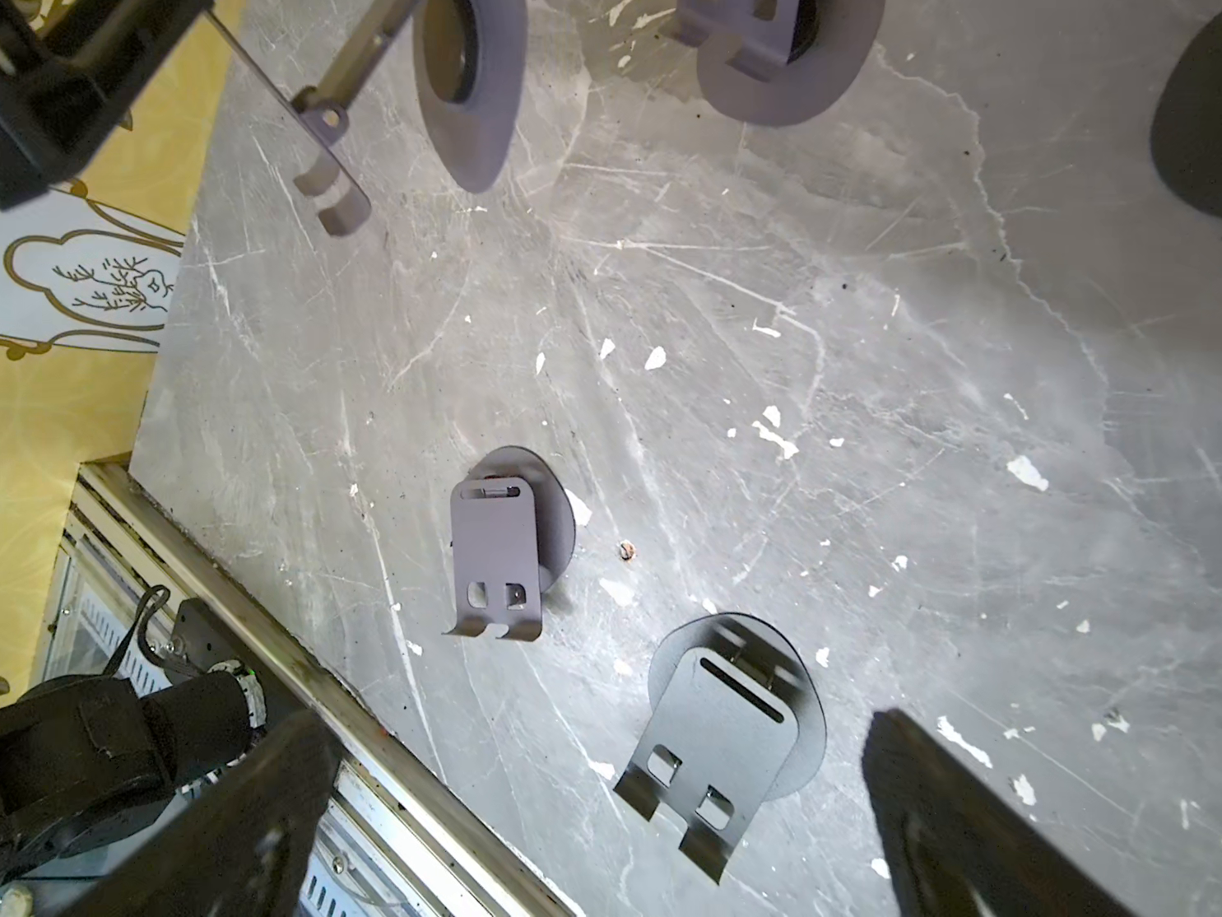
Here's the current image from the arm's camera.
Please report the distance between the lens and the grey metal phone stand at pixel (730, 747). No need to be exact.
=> 10 in.
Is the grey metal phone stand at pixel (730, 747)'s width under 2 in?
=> Nope.
